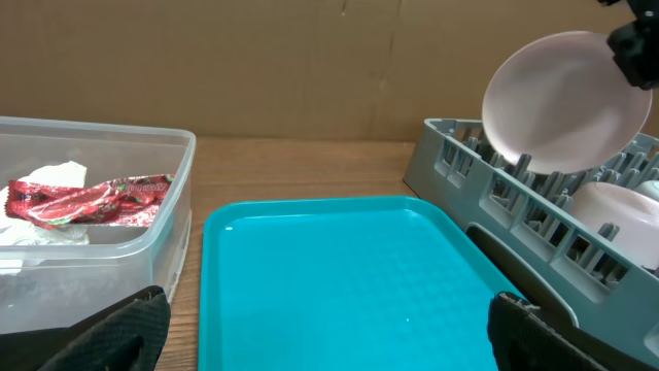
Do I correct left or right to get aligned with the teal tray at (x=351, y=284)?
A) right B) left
A)
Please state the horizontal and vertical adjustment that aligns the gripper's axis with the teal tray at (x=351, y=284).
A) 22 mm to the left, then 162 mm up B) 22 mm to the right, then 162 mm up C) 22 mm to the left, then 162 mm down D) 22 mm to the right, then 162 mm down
D)
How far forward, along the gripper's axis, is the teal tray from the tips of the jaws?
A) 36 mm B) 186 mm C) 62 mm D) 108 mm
B)
